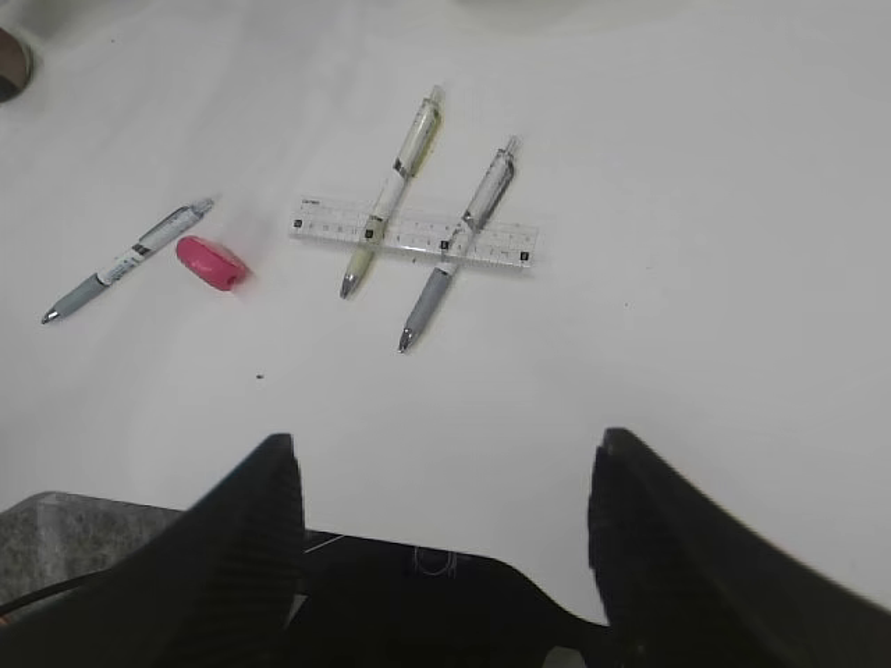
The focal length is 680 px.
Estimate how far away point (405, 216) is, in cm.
43.3
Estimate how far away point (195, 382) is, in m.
0.454
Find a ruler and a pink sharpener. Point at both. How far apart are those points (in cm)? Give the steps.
Ruler: pixel (415, 233), depth ~ 42.5 cm
Pink sharpener: pixel (209, 260), depth ~ 43.0 cm
Difference in the image plane ~ 13.0 cm
Depth difference = 43.0 - 42.5 = 0.5 cm
Straight-line distance = sqrt(difference in the image plane**2 + depth difference**2) = sqrt(13.0**2 + 0.5**2) = 13.0 cm
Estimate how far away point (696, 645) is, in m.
0.075
